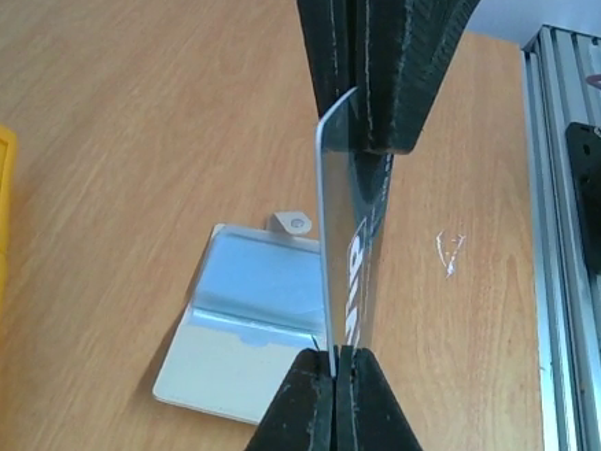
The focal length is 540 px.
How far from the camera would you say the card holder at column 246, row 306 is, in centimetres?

It's 39.7 centimetres away.

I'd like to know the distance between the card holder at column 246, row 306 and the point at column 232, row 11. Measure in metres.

I get 0.409 metres.

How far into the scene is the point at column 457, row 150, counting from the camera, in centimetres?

54.1 centimetres.

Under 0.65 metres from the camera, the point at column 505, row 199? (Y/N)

Y

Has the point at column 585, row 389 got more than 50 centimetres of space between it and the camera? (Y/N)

N

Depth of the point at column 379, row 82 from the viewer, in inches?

Its depth is about 3.4 inches.

